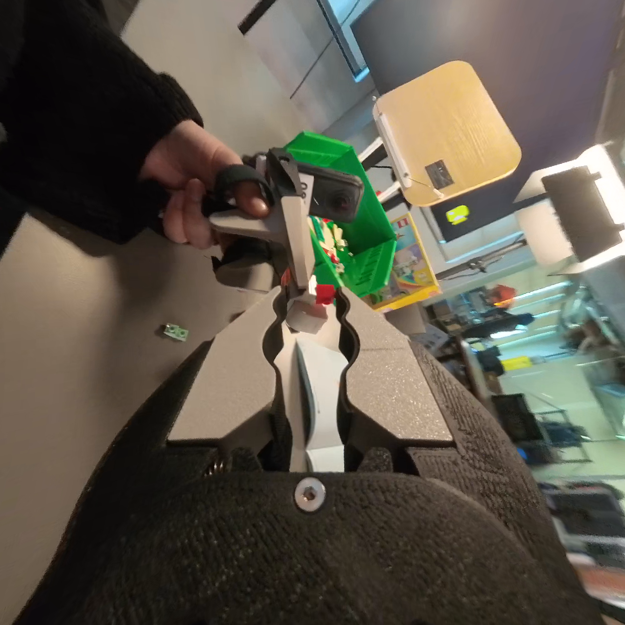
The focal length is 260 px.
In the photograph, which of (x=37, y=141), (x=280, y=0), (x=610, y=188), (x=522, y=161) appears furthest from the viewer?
(x=280, y=0)

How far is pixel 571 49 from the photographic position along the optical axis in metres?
1.223

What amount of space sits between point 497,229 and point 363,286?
5.322 m

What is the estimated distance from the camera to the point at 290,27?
6.938ft

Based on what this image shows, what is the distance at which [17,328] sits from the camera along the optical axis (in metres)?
0.134

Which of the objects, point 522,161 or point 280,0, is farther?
point 280,0

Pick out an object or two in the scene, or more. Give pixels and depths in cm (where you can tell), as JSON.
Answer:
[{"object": "assembly", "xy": [304, 316], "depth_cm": 15.2}, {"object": "yellow lego box", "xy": [409, 270], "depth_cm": 54.4}, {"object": "small red brick", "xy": [324, 292], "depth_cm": 14.6}, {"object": "green bin", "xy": [355, 216]}, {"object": "small green plate", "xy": [174, 333], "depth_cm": 19.8}]

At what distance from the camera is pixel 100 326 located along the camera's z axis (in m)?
0.163

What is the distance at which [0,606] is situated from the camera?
10.3 centimetres

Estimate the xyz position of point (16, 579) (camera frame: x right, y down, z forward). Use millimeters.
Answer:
(-122, 110, 108)

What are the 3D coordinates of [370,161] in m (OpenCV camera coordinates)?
(0.376, -0.981, 1.706)

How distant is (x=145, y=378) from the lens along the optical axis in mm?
174

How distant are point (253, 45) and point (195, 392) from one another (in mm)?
3092

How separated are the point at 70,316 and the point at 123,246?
0.211 ft

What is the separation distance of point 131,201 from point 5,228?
184mm

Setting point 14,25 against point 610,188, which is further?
point 610,188

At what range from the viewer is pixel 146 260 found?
0.203m

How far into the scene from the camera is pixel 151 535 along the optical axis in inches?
1.77
